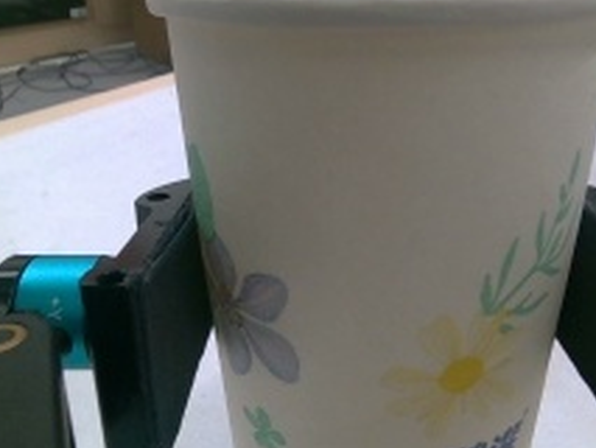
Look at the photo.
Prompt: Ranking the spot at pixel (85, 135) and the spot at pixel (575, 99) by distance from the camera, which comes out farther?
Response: The spot at pixel (85, 135).

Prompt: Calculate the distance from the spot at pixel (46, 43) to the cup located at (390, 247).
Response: 2945 millimeters.

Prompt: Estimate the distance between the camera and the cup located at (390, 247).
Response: 64 millimeters.

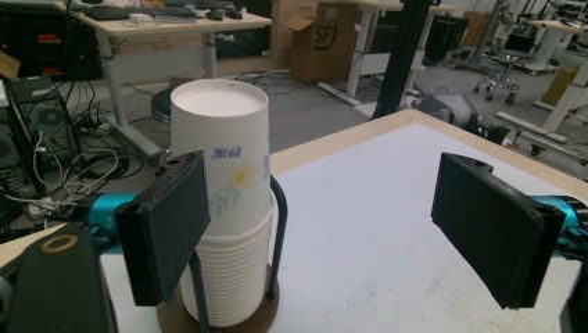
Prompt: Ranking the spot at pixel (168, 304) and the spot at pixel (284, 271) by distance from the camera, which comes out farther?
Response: The spot at pixel (284, 271).

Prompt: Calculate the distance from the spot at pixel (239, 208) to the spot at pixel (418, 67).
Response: 2850 millimeters.

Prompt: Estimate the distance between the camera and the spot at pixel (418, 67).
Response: 2640 millimeters.

